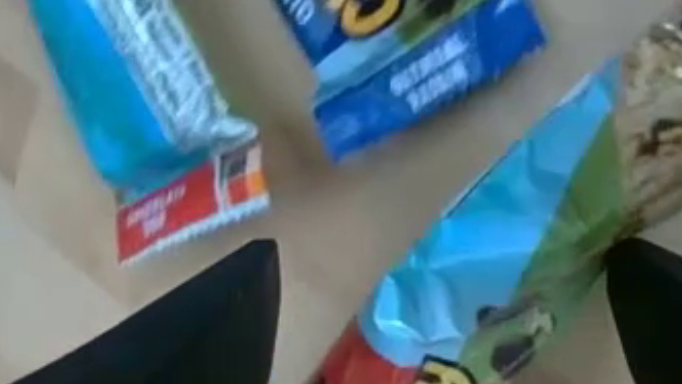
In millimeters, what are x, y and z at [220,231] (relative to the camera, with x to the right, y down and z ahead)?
(-28, 9, 159)

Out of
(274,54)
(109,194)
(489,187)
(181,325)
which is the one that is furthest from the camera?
(109,194)

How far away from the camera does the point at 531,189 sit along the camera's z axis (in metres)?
0.10

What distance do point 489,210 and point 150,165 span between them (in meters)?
0.08

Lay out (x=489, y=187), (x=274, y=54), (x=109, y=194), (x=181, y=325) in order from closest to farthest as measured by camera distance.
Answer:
(x=181, y=325) → (x=489, y=187) → (x=274, y=54) → (x=109, y=194)

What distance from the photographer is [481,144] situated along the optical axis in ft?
0.41

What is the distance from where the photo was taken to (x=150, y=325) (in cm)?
7.5

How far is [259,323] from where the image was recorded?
0.09 metres

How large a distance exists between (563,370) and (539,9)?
70 mm

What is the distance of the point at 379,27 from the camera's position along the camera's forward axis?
0.10 meters

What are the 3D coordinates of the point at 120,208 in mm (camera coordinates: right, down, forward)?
(-51, 4, 157)

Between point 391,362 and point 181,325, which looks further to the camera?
point 391,362

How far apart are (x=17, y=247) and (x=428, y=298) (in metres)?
0.14

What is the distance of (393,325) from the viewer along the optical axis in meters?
0.11

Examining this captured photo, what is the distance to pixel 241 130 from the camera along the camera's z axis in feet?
0.43

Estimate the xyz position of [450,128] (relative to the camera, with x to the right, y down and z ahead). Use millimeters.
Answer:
(21, -12, 126)

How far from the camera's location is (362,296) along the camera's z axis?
147 mm

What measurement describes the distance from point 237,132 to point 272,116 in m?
0.01

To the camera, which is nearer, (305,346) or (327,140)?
(327,140)

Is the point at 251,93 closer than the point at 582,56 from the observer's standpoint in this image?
No

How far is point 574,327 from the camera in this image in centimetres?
12.6

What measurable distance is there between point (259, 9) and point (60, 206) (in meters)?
0.08
